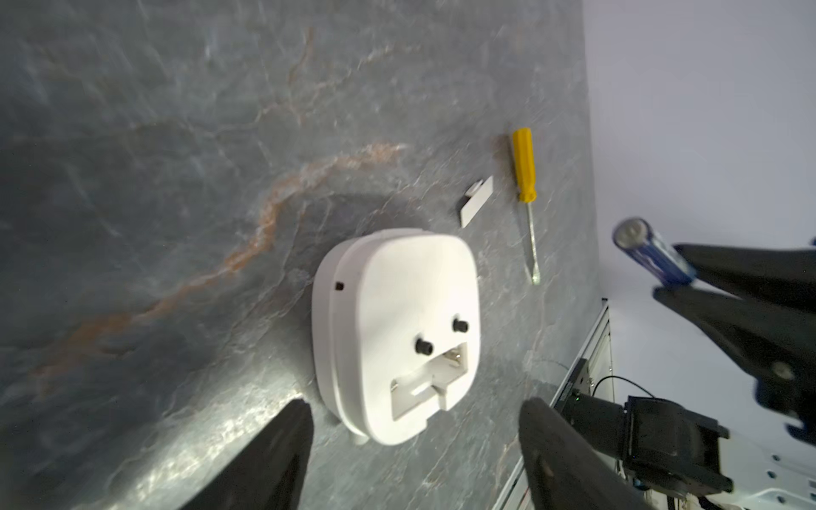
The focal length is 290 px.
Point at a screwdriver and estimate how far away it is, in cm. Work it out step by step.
Position in the image: (522, 137)
Endpoints: (521, 128), (536, 284)
Apparent span = √((536 - 521)² + (284 - 128)²) = 157 px
Actual span ≈ 15.9 cm
Distance from the camera = focal length · actual span / apparent span = 290 · 15.9 / 157 = 29.4 cm
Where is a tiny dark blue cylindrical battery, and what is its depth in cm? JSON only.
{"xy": [636, 238], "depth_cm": 11.3}
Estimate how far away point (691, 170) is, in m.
0.466
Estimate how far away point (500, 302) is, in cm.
27.0
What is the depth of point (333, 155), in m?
0.147
